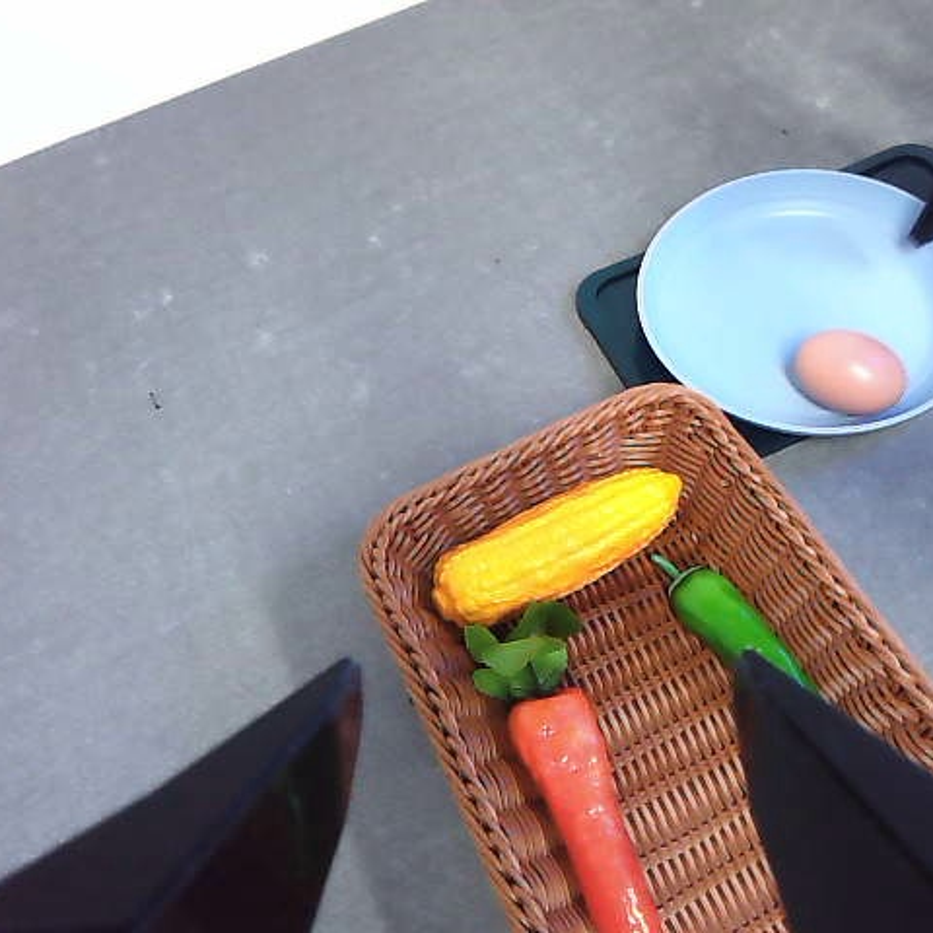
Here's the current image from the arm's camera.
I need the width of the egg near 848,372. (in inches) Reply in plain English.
The real-world width of the egg near 848,372 is close to 2.4 in.
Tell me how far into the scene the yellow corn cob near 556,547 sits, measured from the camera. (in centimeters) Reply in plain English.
From where the picture was taken, the yellow corn cob near 556,547 is about 43.0 cm away.
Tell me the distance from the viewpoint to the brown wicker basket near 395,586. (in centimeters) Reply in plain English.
Measured from the camera, the brown wicker basket near 395,586 is 42.5 cm away.
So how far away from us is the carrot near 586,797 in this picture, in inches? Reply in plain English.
The carrot near 586,797 lies at roughly 15.1 in from the camera.
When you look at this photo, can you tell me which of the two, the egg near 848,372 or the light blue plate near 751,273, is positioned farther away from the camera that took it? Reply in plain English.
Out of the egg near 848,372 and the light blue plate near 751,273, the one further from the camera is the light blue plate.
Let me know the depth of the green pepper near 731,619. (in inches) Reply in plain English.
From where the picture was taken, the green pepper near 731,619 is about 16.5 in away.
